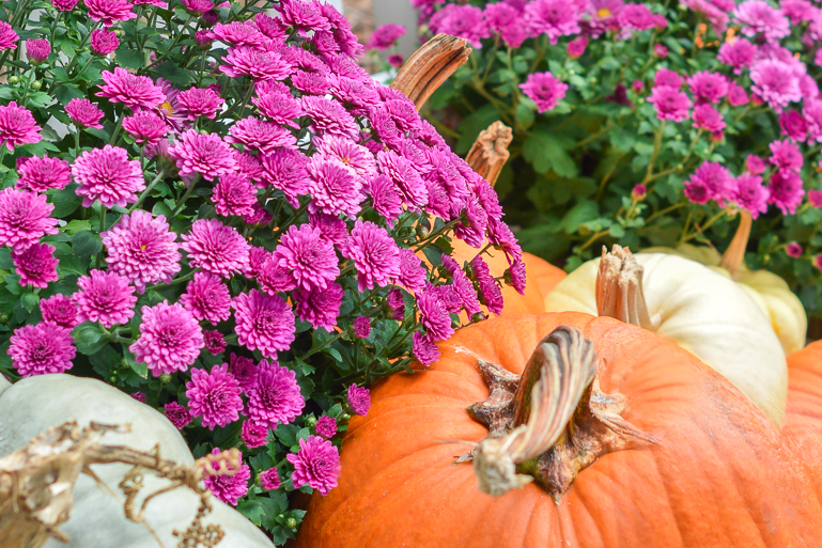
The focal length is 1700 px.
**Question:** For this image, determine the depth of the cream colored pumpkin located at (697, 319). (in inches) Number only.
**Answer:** 41.9

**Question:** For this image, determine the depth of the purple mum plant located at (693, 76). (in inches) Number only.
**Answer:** 45.3

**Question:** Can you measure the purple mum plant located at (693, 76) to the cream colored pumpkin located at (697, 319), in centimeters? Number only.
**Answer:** 18.1

